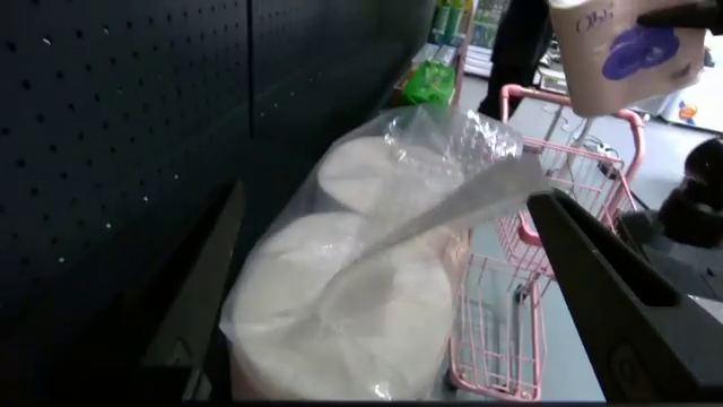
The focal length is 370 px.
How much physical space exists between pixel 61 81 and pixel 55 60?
1.5 cm

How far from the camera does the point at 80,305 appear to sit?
0.292 metres

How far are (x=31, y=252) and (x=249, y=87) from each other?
0.322 meters

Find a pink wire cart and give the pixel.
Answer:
[531,282]

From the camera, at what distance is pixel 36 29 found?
0.243 metres

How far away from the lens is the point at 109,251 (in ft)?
1.084

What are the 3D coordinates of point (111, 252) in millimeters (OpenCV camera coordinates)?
(-228, 38, 330)

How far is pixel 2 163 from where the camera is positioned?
243mm

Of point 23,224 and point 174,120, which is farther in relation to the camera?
point 174,120

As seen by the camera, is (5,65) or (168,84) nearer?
(5,65)

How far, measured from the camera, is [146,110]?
1.139ft

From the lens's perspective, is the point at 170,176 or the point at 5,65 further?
the point at 170,176

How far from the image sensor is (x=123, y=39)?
0.304 metres

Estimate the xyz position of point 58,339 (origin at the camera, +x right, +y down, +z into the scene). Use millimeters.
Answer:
(-227, 96, 272)

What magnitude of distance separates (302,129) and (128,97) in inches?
11.31

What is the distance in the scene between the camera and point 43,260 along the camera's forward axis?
28.5cm

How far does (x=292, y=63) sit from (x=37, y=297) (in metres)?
0.475

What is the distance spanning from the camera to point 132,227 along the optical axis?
0.355 meters
